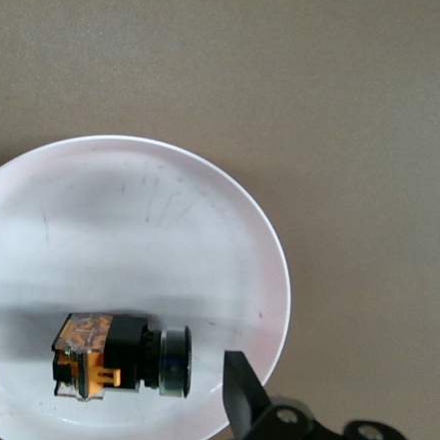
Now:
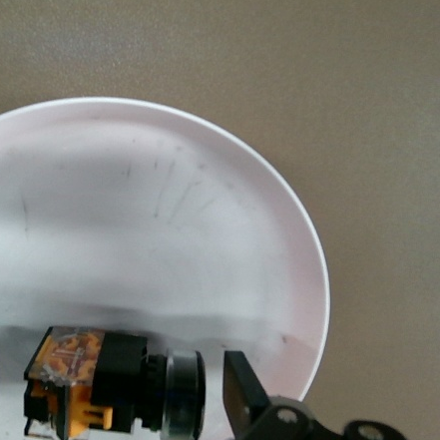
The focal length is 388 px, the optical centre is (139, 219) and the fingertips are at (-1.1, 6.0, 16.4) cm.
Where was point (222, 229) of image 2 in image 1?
[201, 228]
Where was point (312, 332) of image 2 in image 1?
[279, 308]
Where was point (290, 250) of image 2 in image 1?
[257, 243]
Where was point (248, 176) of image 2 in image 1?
[217, 185]
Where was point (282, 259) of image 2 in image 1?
[252, 250]
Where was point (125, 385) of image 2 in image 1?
[128, 352]
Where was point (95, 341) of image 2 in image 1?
[105, 322]
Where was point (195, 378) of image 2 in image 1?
[183, 345]
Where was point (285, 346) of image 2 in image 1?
[261, 320]
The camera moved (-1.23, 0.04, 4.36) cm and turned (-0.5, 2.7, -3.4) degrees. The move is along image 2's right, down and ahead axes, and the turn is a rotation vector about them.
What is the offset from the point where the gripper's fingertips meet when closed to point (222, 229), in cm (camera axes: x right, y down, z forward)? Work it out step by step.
Match in image 1: (201, 228)
Lens distortion: small
Corrected for the turn = (201, 228) rotated by (0.5, -2.7, 3.4) degrees = (182, 228)
Shift in x = 182 - 222 = -40 px
Pixels from centre = 182 - 139 = 43 px
Depth = (focal length · move right - pixels from centre · move ahead) / shift = (388 · (-1.23) - 43 · 4.36) / (-40) = (-477.24 - 187.48) / (-40) = -664.72 / (-40) = 16.6 cm
Right of the camera = (x - centre x) · depth / focal length = (222 - 139) · 16.6 / 388 = 3.6 cm
Down from the camera = (y - centre y) · depth / focal length = (229 - 219) · 16.6 / 388 = 0.4 cm
From the fingertips = (right, down, depth) - fingertips = (3.6, 0.4, 16.6) - (-1.1, 6.0, 16.4) = (4.7, -5.6, 0.2) cm
Between the fingers? no
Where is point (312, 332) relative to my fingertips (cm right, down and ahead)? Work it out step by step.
Match in image 1: (279, 308)
Lens distortion: small
Corrected for the turn = (279, 308) rotated by (0.5, -2.7, 3.4) degrees = (253, 311)
Shift in x = 253 - 312 = -59 px
Pixels from centre = 253 - 139 = 114 px
Depth = (focal length · move right - pixels from centre · move ahead) / shift = (388 · (-1.23) - 114 · 4.36) / (-59) = (-477.24 - 497.04) / (-59) = -974.28 / (-59) = 16.5 cm
Right of the camera ≈ 7.5 cm
Down from the camera ≈ 4.9 cm
From the fingertips = (right, down, depth) - fingertips = (7.5, 4.9, 16.5) - (-1.1, 6.0, 16.4) = (8.6, -1.1, 0.1) cm
Between the fingers? no
